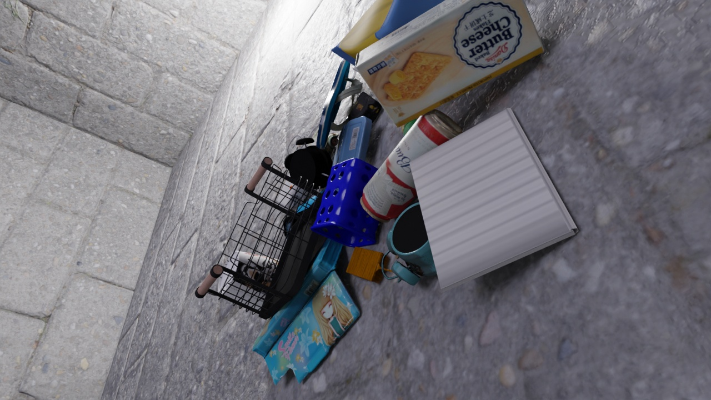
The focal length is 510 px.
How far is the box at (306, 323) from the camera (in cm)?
83.4
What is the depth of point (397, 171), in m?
0.682
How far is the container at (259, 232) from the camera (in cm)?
86.9
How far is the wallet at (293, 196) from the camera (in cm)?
113.6
